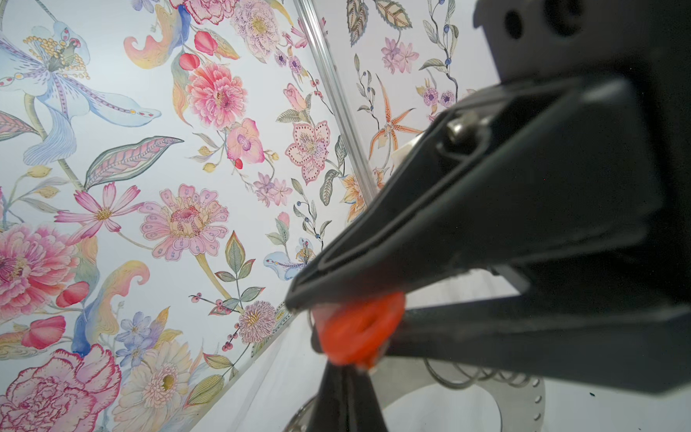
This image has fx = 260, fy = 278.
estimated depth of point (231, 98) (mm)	579
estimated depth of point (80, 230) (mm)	411
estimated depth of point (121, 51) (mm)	448
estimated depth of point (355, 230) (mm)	85
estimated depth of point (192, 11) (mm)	523
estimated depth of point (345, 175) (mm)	817
